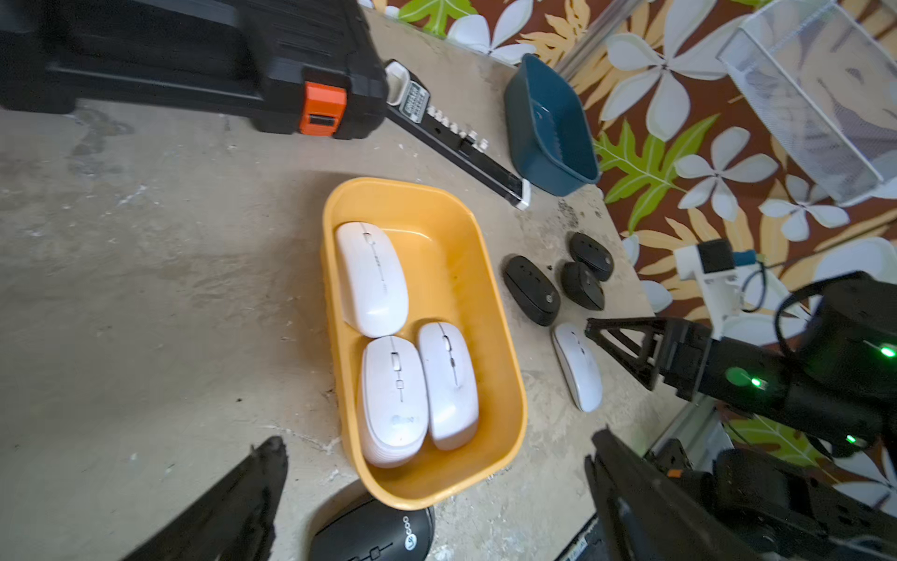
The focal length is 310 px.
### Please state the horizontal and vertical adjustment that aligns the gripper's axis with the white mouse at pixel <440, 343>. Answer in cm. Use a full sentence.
The in-plane displacement from the gripper axis to the white mouse at pixel <440, 343> amounts to 0.5 centimeters left and 10.7 centimeters down.

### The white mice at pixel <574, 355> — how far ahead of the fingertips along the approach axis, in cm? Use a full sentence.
Measured along the approach axis, the fingertips are short of the white mice at pixel <574, 355> by 26.2 centimeters.

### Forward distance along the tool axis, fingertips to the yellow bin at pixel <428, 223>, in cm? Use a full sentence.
Depth-wise, along the approach, the yellow bin at pixel <428, 223> lies in front of the fingers by 28.0 centimeters.

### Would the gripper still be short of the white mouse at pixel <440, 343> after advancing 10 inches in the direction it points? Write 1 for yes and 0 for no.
0

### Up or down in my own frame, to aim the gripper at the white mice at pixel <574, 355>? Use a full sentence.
In the tool frame, pointing straight at the white mice at pixel <574, 355> requires the gripper to move down.

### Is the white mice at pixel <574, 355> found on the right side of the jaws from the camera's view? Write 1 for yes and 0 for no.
1

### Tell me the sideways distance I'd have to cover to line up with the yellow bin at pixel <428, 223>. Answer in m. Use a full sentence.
For the fingers to line up with the yellow bin at pixel <428, 223>, the hand should shift 0.020 meters left.

